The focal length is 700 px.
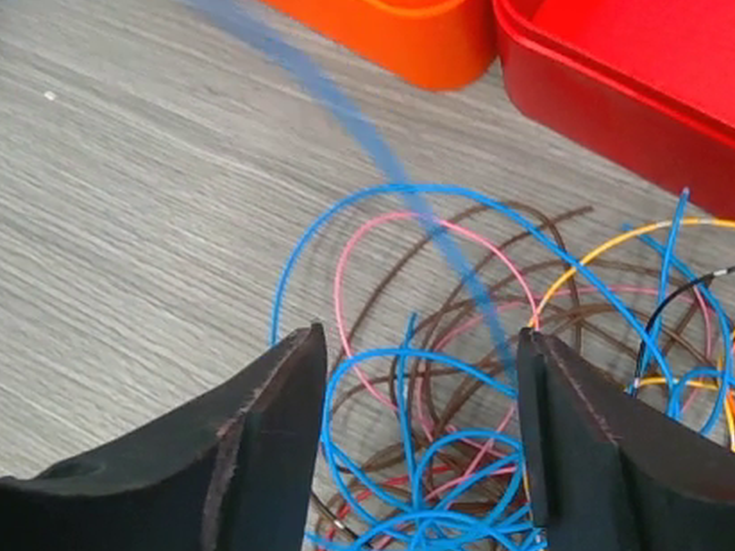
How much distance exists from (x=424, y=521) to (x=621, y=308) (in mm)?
87

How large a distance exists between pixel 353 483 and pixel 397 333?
0.054m

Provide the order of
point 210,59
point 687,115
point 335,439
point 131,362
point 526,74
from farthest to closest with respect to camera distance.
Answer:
point 210,59 → point 131,362 → point 335,439 → point 526,74 → point 687,115

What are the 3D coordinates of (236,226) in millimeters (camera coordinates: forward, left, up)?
(278, 50, 19)

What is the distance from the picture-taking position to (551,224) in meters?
0.246

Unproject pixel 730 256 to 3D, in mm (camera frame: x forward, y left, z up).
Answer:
(228, -124, 6)

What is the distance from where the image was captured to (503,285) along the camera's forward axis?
244 mm

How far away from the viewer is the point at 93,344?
282mm

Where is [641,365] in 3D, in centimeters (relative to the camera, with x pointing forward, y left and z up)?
(21.1, -8.5, -2.8)

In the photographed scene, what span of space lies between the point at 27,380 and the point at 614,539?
0.858 feet

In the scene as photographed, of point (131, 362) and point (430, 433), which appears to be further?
point (131, 362)

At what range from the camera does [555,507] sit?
0.120 metres

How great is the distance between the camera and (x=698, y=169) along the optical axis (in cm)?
20.9

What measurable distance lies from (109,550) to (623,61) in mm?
247

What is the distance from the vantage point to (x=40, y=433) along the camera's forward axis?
279 millimetres

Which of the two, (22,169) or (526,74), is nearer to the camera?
(526,74)

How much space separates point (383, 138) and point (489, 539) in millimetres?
149

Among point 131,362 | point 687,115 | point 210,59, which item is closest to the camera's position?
point 687,115

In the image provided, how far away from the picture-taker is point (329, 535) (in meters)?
0.240

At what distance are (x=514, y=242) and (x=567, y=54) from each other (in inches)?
2.80

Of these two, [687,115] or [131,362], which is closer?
[687,115]

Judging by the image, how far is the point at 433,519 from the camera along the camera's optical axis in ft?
0.663

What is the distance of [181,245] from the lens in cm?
28.2
